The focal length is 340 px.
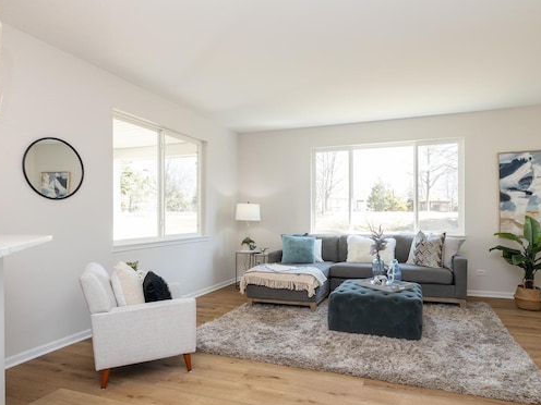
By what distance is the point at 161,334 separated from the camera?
8.61 feet

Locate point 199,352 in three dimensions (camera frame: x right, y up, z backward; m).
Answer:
(-0.63, -1.34, -3.06)

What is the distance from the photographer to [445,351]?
2.77 meters

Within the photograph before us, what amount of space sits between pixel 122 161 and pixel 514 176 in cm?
527

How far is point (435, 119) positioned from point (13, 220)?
5342 mm

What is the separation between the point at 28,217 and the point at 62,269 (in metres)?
0.58

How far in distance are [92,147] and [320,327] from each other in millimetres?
3019

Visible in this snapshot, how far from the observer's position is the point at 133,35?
303cm

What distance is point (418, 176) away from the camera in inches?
208

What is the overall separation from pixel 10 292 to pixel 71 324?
0.70 metres

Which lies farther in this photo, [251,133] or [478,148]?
[251,133]

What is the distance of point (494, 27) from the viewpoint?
2.63 metres

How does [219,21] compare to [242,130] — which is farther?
[242,130]

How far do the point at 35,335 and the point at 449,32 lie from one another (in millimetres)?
4373

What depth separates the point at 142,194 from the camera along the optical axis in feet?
14.7

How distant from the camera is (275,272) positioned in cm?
438

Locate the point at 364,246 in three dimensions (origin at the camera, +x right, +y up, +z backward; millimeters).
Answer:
(1443, -673, -5033)

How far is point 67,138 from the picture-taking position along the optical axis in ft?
11.3

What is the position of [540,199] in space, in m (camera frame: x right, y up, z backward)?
(3.79, 0.04, -4.45)

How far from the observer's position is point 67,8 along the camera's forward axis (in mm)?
2683

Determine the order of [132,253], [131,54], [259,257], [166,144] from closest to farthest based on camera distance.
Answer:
1. [131,54]
2. [132,253]
3. [166,144]
4. [259,257]

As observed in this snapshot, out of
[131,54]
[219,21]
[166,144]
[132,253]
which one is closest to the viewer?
[219,21]
